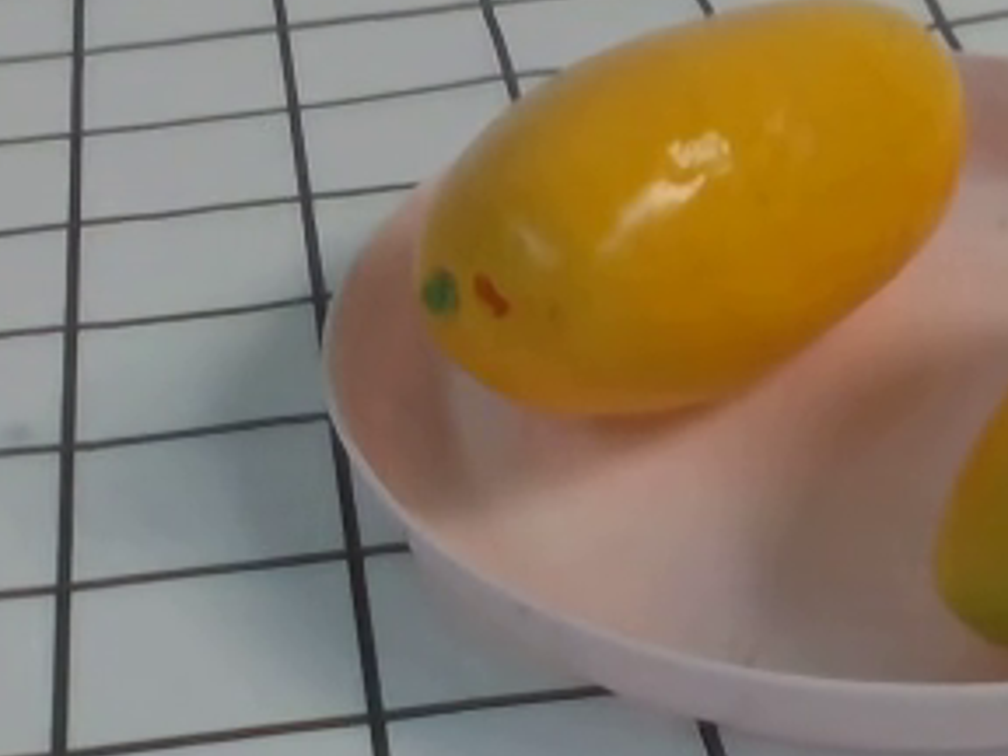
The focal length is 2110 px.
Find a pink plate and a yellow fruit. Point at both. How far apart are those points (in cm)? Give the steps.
Pink plate: pixel (722, 565), depth ≈ 33.5 cm
Yellow fruit: pixel (722, 180), depth ≈ 32.1 cm
Offset across the image ≈ 5.8 cm
Depth offset = 33.5 − 32.1 = 1.4 cm
Distance = √(offset across the image² + depth offset²) = √(5.8² + 1.4²) = 6.0 cm
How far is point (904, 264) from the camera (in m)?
0.362
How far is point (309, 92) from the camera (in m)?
0.476
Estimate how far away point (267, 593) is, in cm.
34.4
